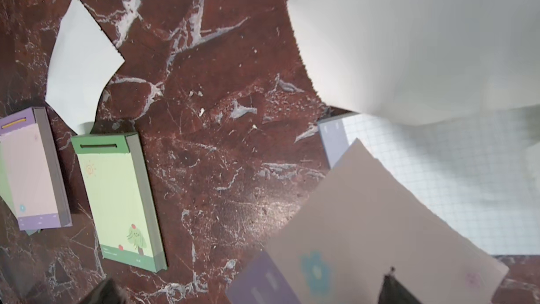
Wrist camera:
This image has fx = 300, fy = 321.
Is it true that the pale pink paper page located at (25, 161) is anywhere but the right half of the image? Yes.
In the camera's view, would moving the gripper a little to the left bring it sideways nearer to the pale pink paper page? Yes.
